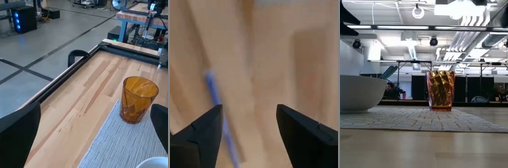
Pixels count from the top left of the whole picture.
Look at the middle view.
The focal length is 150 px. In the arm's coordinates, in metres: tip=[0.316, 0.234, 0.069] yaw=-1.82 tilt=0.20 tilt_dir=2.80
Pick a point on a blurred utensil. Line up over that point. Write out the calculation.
Blurred utensil: at (213, 89)
Where the gripper would land: (248, 69)
Gap right in the image ≈ -0.041 m
Gap up in the image ≈ -0.027 m
Image right, in the arm's axes = (cos(yaw), sin(yaw)) = (cos(-1.82), sin(-1.82)) = (-0.247, -0.969)
Image up, in the arm's axes = (-sin(yaw), cos(yaw)) = (0.969, -0.247)
Move = gap right × image right + gap up × image up = -0.041 × (-0.247, -0.969) + (-0.027) × (0.969, -0.247) = (-0.016, 0.046) m
Target = tip + move = (0.316, 0.234) + (-0.016, 0.046) = (0.300, 0.280) m
Distance to move = √((-0.016)² + 0.046²) = 0.049 m
Lined up before moving (within 0.02 m)? 0.049 ≥ 0.02, so no
